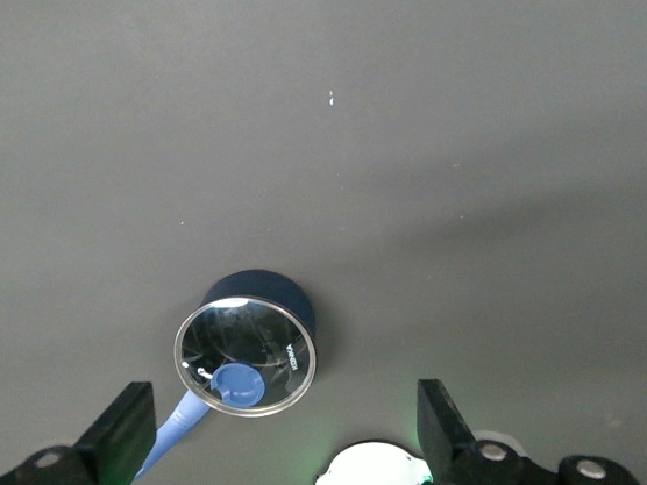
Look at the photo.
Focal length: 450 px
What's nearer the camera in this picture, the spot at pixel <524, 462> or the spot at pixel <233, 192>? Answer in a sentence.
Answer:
Between the spot at pixel <233, 192> and the spot at pixel <524, 462>, the nearer to the camera turns out to be the spot at pixel <524, 462>.
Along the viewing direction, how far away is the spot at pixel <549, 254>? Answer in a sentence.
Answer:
The distance from the camera to the spot at pixel <549, 254> is 0.567 m.
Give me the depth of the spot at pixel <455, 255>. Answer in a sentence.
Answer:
The scene depth at the spot at pixel <455, 255> is 0.571 m.
